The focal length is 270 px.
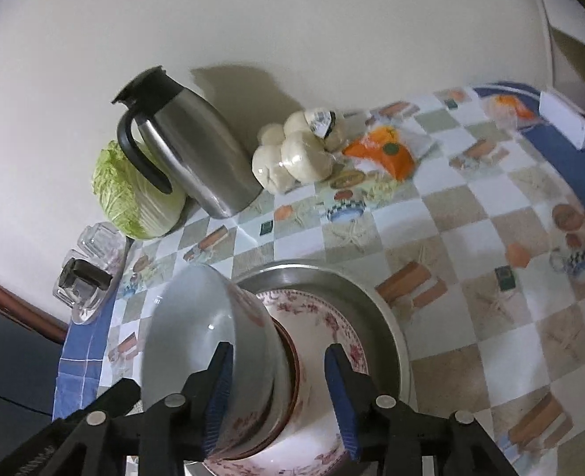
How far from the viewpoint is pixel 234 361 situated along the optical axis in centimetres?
9.9

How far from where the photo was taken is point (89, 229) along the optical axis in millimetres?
573

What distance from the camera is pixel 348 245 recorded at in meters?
0.311

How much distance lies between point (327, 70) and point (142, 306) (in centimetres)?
52.6

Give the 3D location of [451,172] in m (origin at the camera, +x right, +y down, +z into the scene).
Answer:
(0.208, -0.092, 0.306)

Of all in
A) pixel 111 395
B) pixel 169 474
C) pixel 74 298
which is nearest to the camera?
pixel 169 474

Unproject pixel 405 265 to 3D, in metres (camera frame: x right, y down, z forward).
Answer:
(0.118, 0.026, 0.265)

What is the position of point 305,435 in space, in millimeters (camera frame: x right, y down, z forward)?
(13, 152, 171)

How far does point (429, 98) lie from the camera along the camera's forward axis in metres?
0.409

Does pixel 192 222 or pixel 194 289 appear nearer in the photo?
pixel 194 289

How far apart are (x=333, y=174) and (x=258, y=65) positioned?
9.08 inches

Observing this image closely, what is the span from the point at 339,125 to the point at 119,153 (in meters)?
0.362

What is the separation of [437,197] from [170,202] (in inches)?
17.21

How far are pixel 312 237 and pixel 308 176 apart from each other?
0.093 m

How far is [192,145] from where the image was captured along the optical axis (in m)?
0.361

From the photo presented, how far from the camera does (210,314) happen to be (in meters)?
0.170

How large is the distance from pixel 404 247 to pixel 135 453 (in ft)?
0.943

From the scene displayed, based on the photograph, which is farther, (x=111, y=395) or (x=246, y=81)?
(x=246, y=81)

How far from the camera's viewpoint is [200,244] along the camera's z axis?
17.32 inches

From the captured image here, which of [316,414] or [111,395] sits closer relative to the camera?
[111,395]

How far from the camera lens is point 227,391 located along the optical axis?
9.0 centimetres

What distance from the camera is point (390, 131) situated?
33.6 centimetres

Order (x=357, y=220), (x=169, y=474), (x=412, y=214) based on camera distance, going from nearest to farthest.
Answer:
1. (x=169, y=474)
2. (x=412, y=214)
3. (x=357, y=220)
